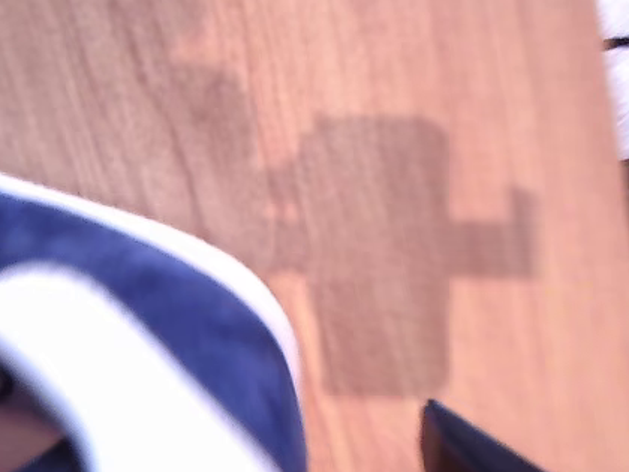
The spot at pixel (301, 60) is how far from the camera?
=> about 16.6 centimeters
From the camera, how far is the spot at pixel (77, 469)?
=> about 9.7 centimeters
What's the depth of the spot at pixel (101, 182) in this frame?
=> about 16.9 centimeters
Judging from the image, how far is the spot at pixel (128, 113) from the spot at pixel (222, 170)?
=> about 2.7 centimeters
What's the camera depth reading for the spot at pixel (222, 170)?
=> about 16.8 centimeters
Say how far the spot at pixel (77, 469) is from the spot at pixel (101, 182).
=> about 8.8 centimeters
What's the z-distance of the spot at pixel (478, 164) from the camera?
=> about 16.8 centimeters
